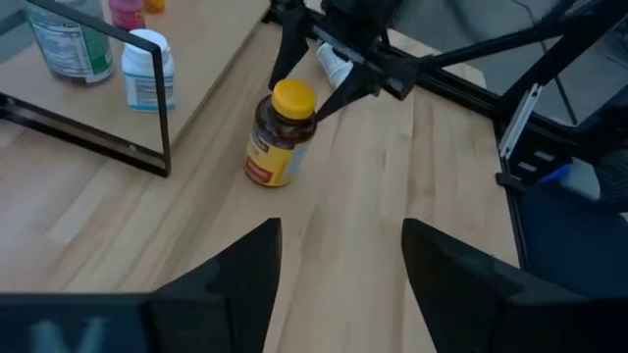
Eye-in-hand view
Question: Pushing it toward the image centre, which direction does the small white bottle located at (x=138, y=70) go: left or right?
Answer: right

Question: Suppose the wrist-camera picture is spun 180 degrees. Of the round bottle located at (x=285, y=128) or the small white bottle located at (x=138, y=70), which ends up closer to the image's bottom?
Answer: the small white bottle

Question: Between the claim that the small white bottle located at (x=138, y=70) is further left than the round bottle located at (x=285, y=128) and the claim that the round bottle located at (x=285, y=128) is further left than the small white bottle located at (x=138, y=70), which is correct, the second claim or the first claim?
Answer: the first claim

